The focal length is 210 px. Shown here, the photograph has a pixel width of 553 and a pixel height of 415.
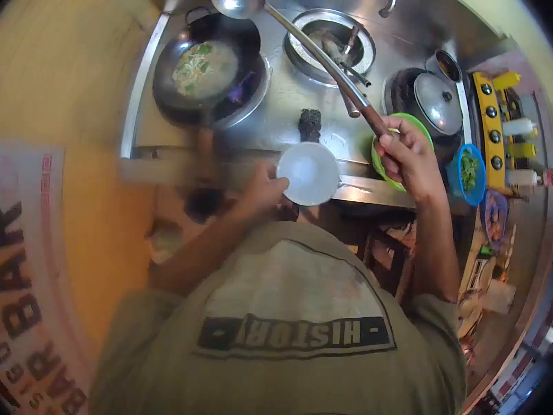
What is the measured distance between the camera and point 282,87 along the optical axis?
627 mm

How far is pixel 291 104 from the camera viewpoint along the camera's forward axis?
62.9 centimetres

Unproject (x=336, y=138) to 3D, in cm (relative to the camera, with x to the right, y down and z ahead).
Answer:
(19.3, -21.6, 63.5)

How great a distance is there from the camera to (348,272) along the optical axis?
0.280 meters

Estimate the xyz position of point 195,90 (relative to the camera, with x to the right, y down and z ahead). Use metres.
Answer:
(-0.246, -0.360, 0.556)

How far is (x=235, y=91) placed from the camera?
0.548 m

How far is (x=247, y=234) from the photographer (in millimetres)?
366

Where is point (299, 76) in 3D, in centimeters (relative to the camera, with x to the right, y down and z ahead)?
(8.3, -43.9, 62.4)

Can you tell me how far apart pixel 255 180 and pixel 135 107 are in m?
0.591

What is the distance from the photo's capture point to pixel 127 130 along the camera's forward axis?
1.902 ft

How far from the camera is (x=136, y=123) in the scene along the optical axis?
597mm

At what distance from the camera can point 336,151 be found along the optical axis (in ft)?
2.163

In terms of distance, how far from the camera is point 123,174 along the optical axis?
0.814m

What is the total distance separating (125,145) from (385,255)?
1.098m
